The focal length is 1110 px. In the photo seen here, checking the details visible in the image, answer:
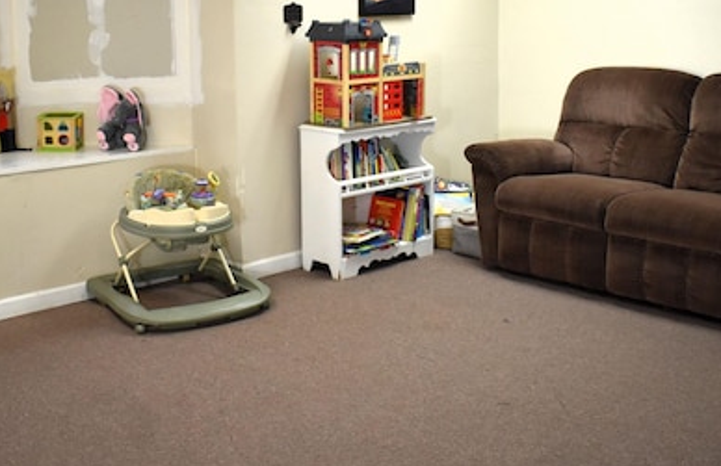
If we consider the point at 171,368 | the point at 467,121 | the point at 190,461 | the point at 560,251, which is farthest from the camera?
the point at 467,121

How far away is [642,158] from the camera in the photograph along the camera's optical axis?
18.9 feet

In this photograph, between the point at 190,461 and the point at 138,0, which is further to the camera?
the point at 138,0

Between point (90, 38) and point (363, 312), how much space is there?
200cm

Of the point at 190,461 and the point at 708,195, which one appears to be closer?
the point at 190,461

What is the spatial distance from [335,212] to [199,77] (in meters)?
0.99

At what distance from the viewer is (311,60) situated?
226 inches

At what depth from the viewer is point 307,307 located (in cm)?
522

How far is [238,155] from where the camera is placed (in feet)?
18.2

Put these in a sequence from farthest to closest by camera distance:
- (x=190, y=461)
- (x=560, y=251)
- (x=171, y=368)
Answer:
(x=560, y=251)
(x=171, y=368)
(x=190, y=461)

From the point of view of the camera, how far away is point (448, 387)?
4227 mm

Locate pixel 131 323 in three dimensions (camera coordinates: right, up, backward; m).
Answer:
(-1.01, -0.40, -4.89)

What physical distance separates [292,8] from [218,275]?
1.41 meters

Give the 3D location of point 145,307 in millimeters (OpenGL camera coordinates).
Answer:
(-1007, -348, -5214)

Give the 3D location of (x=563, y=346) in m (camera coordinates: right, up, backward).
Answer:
(0.85, -0.47, -4.67)

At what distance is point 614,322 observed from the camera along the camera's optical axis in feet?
16.4

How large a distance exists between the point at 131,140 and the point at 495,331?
2.06m

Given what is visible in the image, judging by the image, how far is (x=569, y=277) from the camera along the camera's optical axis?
17.9ft

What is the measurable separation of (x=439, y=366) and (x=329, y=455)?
0.90 m

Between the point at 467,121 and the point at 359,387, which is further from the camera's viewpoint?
the point at 467,121

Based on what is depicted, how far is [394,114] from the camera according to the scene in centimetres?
583

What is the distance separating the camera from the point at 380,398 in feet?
13.5

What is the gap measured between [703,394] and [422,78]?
2.45 m
